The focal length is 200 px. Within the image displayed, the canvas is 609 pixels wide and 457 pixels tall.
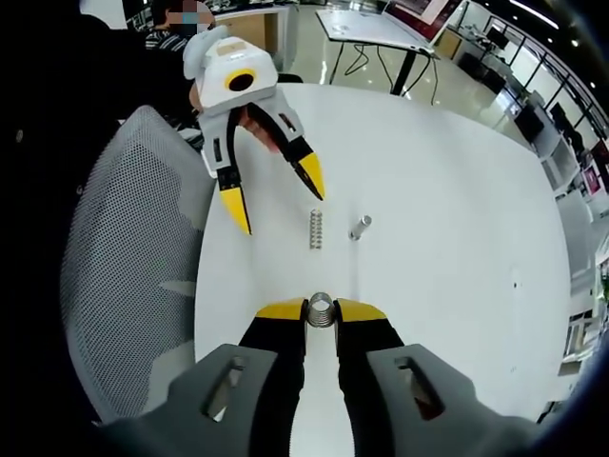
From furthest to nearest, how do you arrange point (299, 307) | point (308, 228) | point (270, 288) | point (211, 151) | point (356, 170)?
point (356, 170)
point (308, 228)
point (270, 288)
point (211, 151)
point (299, 307)

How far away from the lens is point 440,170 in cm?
35.2

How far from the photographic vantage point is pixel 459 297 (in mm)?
249

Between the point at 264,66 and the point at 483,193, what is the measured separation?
0.497 m

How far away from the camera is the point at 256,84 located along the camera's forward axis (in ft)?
0.456

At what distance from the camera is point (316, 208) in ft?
0.965

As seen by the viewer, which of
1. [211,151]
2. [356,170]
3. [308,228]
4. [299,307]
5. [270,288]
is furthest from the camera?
[356,170]

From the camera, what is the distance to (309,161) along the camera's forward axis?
0.201 meters

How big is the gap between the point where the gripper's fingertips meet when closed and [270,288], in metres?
0.132

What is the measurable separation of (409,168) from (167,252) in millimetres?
429

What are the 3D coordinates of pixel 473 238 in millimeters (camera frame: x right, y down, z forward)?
(311, 34, 300)

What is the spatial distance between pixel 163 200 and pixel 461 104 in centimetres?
291.2

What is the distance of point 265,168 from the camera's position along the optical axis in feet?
1.042

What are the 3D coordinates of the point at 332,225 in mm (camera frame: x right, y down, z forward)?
(28, 6, 286)

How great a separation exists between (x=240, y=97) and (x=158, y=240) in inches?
8.16

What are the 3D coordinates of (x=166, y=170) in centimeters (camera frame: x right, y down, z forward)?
(-20.1, -6.8, 21.8)

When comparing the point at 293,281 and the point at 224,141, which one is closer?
the point at 224,141

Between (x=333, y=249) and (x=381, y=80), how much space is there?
1.950 m

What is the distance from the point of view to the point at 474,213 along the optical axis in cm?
32.5

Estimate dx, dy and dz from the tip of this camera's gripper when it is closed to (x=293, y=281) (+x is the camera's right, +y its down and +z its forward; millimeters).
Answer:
(-28, 15, 123)

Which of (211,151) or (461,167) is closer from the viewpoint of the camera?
(211,151)

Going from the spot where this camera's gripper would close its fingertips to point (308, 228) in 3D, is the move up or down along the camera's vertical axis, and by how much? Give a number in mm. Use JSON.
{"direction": "up", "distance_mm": 51}

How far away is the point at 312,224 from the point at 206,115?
0.192 meters

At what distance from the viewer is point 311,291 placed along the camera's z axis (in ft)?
0.801

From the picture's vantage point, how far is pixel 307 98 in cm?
40.3

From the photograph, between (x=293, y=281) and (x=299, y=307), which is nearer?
(x=299, y=307)

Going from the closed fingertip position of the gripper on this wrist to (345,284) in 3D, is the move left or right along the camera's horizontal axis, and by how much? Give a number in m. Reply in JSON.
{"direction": "right", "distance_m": 0.039}
